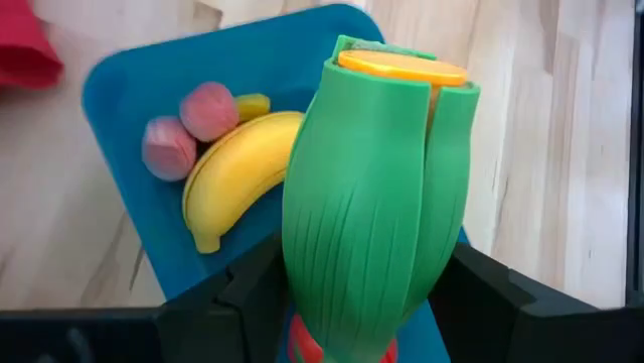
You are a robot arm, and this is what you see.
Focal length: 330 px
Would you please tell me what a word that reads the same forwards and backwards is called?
It is called a palindrome.

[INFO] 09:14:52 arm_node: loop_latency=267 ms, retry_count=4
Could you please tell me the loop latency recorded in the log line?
267 ms

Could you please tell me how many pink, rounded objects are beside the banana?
There are two pink, rounded objects beside the banana.

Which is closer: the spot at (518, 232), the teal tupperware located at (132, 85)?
The teal tupperware located at (132, 85)

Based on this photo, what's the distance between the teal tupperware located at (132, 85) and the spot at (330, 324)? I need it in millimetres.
149 mm

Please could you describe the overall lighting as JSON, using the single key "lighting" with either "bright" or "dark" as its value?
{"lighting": "bright"}

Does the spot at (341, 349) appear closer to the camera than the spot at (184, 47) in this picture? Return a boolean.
True

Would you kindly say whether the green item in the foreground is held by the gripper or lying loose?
It is being held between the gripper's jaws.

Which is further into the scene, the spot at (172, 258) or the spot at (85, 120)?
The spot at (85, 120)

